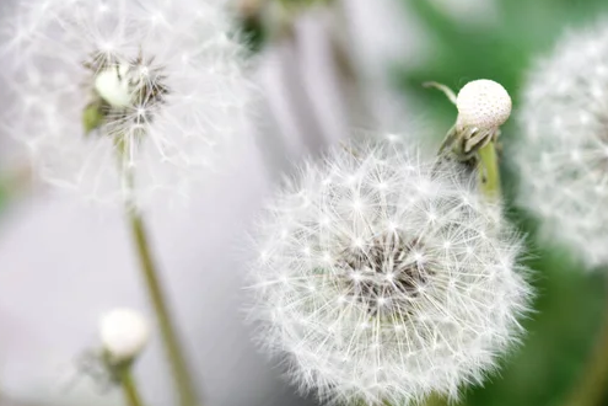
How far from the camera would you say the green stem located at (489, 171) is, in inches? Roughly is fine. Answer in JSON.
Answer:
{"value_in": 9}
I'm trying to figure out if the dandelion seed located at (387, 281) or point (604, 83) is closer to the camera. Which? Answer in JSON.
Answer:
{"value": "dandelion seed located at (387, 281)"}
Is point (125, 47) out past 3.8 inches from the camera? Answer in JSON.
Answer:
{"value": true}
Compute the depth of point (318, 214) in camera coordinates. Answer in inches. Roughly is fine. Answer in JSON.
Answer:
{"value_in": 9}
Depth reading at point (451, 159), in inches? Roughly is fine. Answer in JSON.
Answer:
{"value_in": 9}
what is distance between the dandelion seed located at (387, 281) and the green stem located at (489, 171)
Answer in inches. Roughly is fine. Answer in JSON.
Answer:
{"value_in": 1}
